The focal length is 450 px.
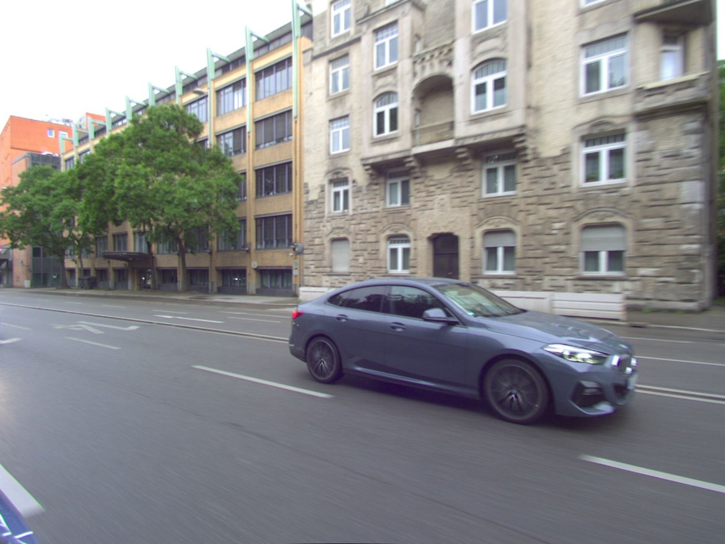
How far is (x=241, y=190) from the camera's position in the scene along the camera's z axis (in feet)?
132

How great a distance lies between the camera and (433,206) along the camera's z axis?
21584 mm

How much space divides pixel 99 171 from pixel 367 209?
2680cm

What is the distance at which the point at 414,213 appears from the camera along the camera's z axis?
72.9 ft

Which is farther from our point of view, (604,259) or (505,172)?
(505,172)

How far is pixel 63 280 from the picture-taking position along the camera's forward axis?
2674 inches

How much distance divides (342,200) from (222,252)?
19887mm

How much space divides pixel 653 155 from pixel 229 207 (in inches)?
1289

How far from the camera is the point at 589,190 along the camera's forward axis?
57.1ft

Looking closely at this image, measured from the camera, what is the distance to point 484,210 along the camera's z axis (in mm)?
19996

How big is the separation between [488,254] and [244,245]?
2523 centimetres

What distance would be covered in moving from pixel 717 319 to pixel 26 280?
259 feet

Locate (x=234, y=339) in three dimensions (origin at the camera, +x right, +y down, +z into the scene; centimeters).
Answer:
(-297, 153, 1042)

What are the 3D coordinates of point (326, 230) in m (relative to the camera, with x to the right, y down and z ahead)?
(-2.08, -2.32, 26.06)

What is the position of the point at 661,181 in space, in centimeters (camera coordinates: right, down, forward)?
(1029, -302, 1595)

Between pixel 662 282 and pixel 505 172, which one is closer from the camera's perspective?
pixel 662 282

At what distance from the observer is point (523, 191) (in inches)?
745

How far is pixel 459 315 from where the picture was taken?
5.50m

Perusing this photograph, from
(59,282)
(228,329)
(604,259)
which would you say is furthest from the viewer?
(59,282)

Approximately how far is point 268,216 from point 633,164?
2688 centimetres

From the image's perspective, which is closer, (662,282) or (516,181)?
(662,282)

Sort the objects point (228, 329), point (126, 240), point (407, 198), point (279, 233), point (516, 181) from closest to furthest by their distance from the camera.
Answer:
point (228, 329), point (516, 181), point (407, 198), point (279, 233), point (126, 240)

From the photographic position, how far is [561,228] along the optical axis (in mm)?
18006
